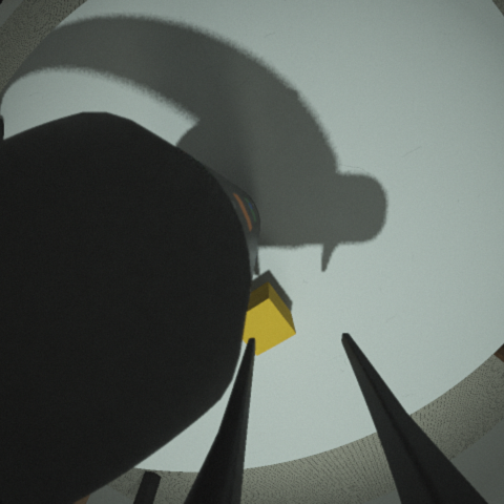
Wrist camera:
fingertip distance (the bottle at (84, 305)): 4in
fingertip distance (the point at (315, 37)): 9in
fingertip distance (the point at (204, 419)): 7in
the cube at (267, 319) left/right of gripper: left
